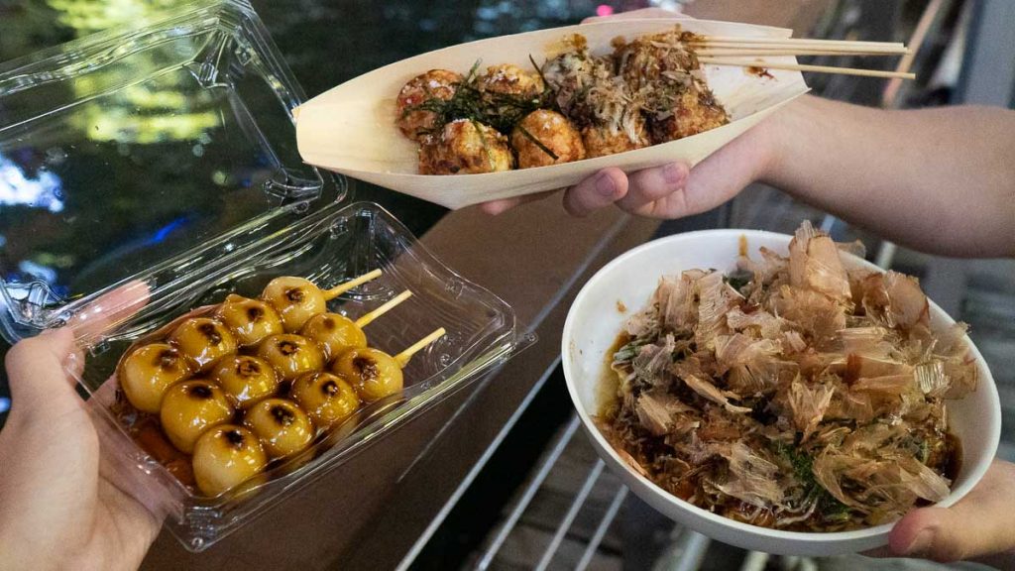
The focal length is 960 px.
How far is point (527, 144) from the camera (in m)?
0.424
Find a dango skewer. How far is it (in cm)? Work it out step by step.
Pixel: (305, 296)
Edges: (271, 304), (380, 275)
Span in the image = √((380 − 271)² + (304 − 275)²) = 113 px
True span ≈ 4.6 cm
Depth = focal length × true span / span in the image = 960 × 4.6 / 113 = 39.1 cm
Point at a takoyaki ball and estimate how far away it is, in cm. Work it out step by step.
Pixel: (465, 151)
Edges: (419, 154), (507, 148)
Span in the image = √((507 − 419)² + (154 − 148)²) = 88 px
True span ≈ 3.9 cm
Depth = focal length × true span / span in the image = 960 × 3.9 / 88 = 42.5 cm
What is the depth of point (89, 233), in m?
0.401
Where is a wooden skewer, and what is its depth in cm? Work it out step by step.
Pixel: (808, 68)
Edges: (699, 59), (916, 76)
Span in the image = √((916 − 699)² + (76 − 59)²) = 218 px
True span ≈ 10.0 cm
Depth = focal length × true span / span in the image = 960 × 10.0 / 218 = 44.0 cm
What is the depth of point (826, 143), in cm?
48.9
